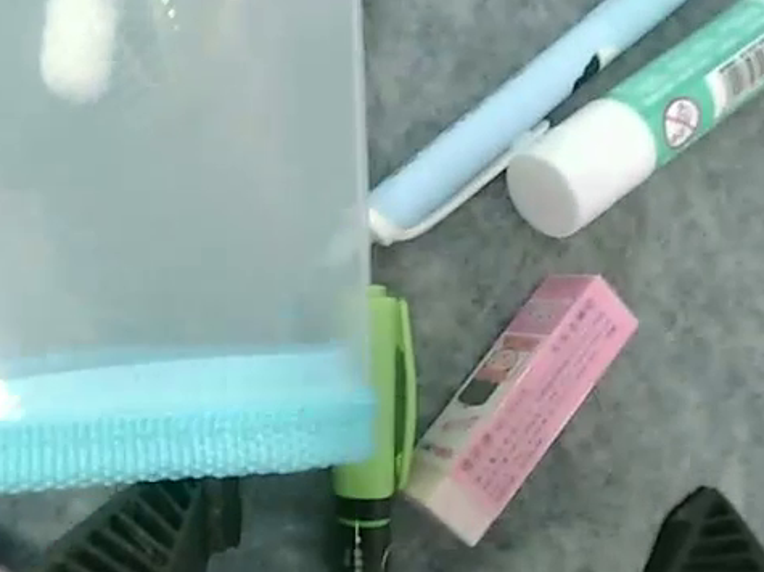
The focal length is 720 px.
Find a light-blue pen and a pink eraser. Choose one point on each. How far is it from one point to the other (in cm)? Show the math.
Light-blue pen: pixel (473, 151), depth ≈ 14.2 cm
Pink eraser: pixel (476, 455), depth ≈ 13.6 cm
Offset in the image plane ≈ 5.9 cm
Depth offset = 14.2 - 13.6 = 0.6 cm
Total distance = sqrt(offset in the image plane^2 + depth offset^2) = sqrt(5.9^2 + 0.6^2) = 5.9 cm
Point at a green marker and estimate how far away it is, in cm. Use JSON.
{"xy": [365, 487], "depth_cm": 13.4}
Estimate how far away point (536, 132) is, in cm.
14.2
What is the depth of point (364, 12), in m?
0.14
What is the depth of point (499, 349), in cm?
14.9
